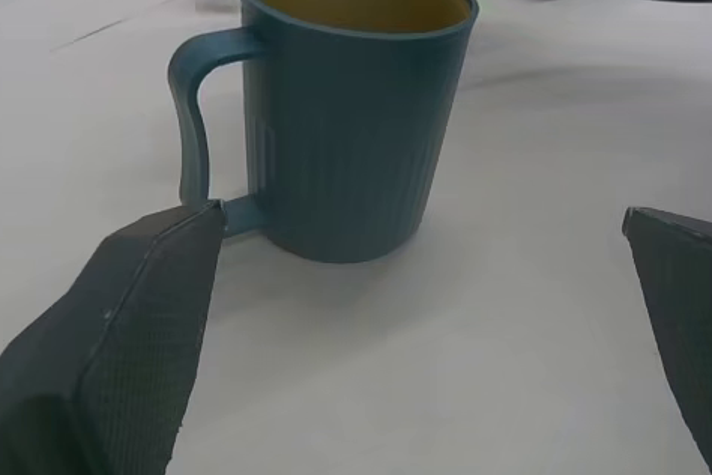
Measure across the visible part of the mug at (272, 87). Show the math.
Physical size ≈ 9.1 cm
Opposite edges: (172, 60), (443, 134)
Size in the image = √((443 − 172)² + (134 − 60)²) = 281 px
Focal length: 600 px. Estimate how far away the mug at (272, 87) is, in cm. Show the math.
Distance = focal length × physical size ÷ size in the image = 600 × 9.1 ÷ 281 = 19.4 cm
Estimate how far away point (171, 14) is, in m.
0.387
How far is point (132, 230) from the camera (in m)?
0.079
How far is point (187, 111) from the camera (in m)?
0.179
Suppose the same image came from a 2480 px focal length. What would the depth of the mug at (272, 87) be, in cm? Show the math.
Distance = focal length × physical size ÷ size in the image = 2480 × 9.1 ÷ 281 = 80.3 cm
